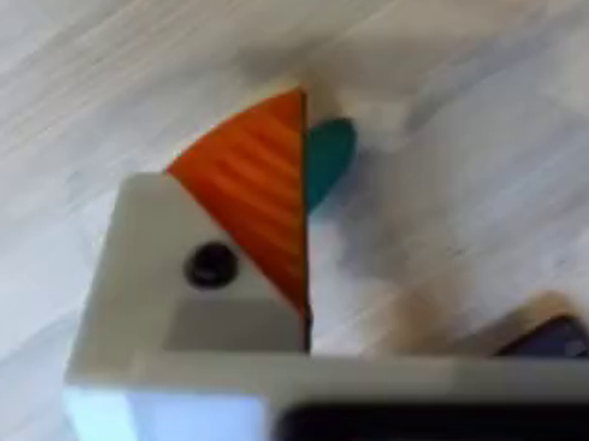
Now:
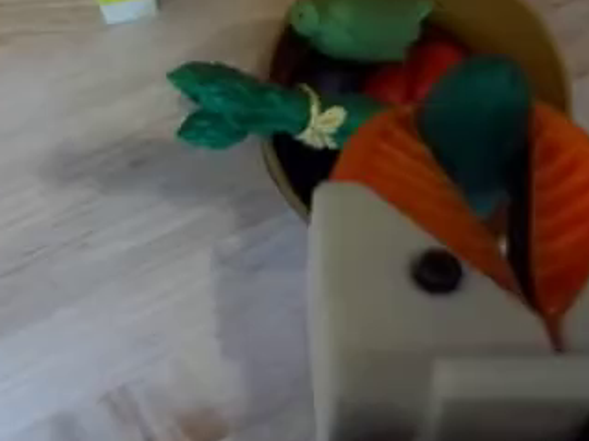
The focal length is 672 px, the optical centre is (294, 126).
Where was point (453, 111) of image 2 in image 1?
moved
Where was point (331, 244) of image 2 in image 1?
on the gripper
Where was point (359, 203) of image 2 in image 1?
on the gripper
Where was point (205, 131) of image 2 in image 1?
out of view
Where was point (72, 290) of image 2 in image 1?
out of view
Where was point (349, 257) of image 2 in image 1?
on the gripper
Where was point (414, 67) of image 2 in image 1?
out of view
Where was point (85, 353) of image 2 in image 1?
out of view
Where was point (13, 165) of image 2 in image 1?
out of view
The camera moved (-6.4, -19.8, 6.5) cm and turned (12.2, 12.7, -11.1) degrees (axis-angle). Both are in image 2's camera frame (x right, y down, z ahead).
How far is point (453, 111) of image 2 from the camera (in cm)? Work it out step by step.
Match in image 1: it moved, so can't triangulate
Estimated depth ≈ 15.4 cm
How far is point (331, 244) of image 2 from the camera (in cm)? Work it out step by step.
Match in image 1: it moves with the camera, so can't triangulate
Estimated depth ≈ 11.9 cm
